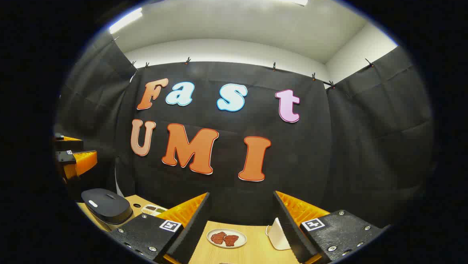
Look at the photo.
**Question:** For this image, determine the depth of the spot at (x=329, y=156).
**Answer:** Somewhere near 27.9 in.

**Question:** in the picture how much farther away the spot at (x=248, y=51) is than the spot at (x=145, y=87)
**Answer:** The spot at (x=248, y=51) sits 31.6 in further back.

**Question:** Compare the spot at (x=217, y=172) with the spot at (x=194, y=79): which one is closer to the camera?
**Answer:** I'd say the spot at (x=217, y=172).

**Question:** The spot at (x=233, y=72) — depth?
**Answer:** I'd say 35.0 in.

**Question:** Tell me the distance from the camera to the spot at (x=202, y=84).
**Answer:** That's 33.7 in.

